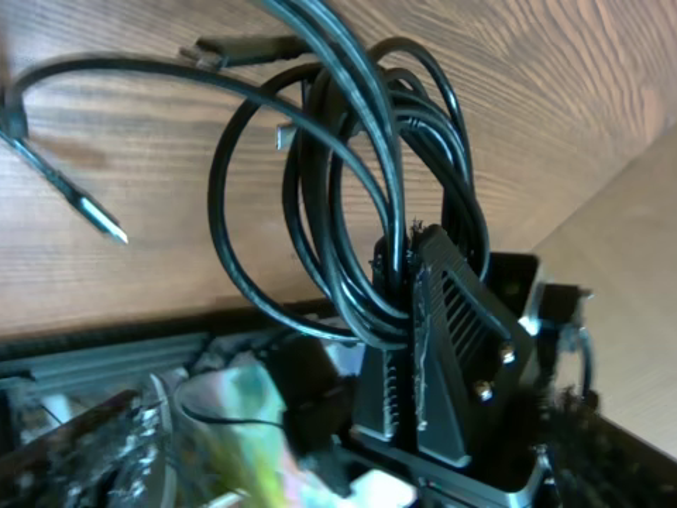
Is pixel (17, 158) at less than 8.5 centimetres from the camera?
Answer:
No.
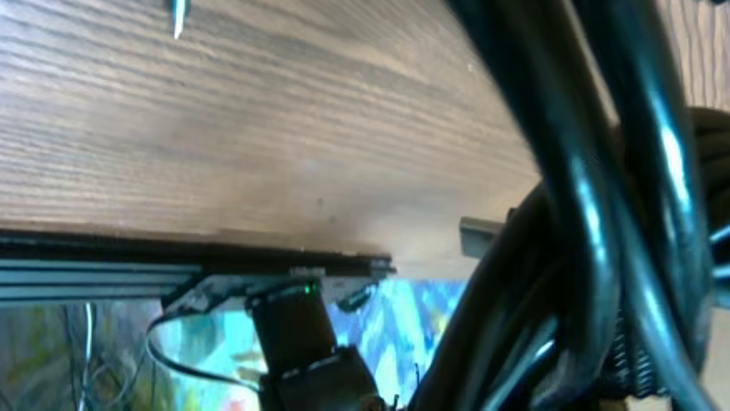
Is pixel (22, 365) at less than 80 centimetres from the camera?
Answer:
No.
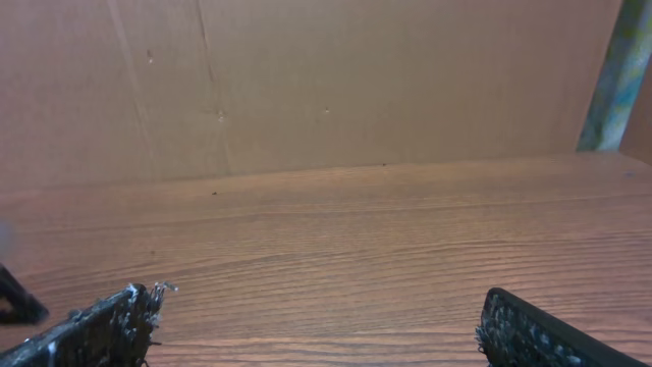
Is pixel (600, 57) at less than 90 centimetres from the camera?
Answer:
Yes.
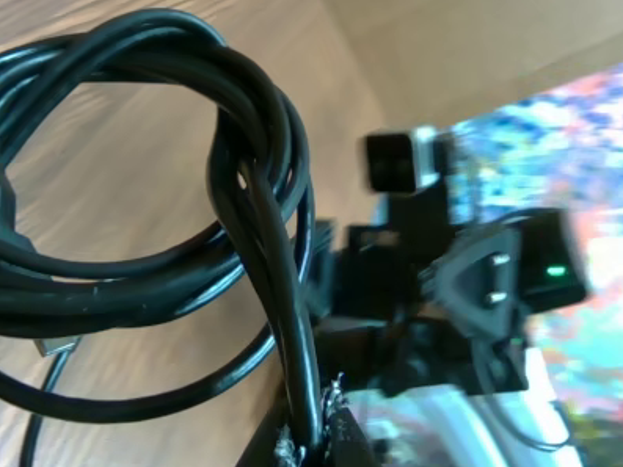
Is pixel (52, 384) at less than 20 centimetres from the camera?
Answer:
No.
